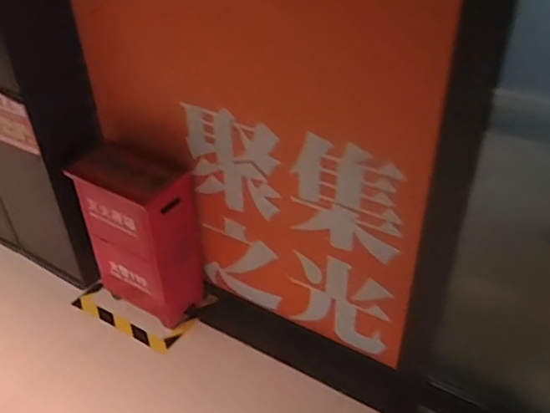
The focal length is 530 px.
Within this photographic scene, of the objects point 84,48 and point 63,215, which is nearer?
point 84,48

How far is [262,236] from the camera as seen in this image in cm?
153.9

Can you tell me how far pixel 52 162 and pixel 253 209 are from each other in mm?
626

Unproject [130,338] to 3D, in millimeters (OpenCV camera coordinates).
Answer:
(-459, 419, 1694)

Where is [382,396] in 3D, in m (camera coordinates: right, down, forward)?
(0.309, 0.546, 1.530)

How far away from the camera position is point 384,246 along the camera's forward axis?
1.31 m

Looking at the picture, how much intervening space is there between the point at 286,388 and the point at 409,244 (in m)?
0.60

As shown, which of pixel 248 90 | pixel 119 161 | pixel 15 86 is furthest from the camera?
pixel 119 161

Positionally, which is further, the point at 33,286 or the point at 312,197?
the point at 33,286

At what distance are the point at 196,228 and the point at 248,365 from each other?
0.44 m

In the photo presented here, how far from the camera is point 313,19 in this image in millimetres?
1123

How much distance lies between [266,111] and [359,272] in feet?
1.58

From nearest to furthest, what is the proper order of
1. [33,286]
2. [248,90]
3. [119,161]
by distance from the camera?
[248,90] < [119,161] < [33,286]

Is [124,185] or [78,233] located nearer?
[124,185]

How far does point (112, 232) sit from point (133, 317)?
0.32m

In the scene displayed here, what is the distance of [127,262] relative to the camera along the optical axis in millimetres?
1620

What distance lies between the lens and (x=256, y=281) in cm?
164.1

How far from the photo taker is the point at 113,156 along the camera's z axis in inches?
64.33

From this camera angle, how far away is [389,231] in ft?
4.23

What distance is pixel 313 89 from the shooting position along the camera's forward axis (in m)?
1.23

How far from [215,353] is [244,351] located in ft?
0.30

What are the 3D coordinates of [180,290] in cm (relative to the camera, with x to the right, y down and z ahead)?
(-29.9, 26.5, 167.8)

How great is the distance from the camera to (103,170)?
1.55m
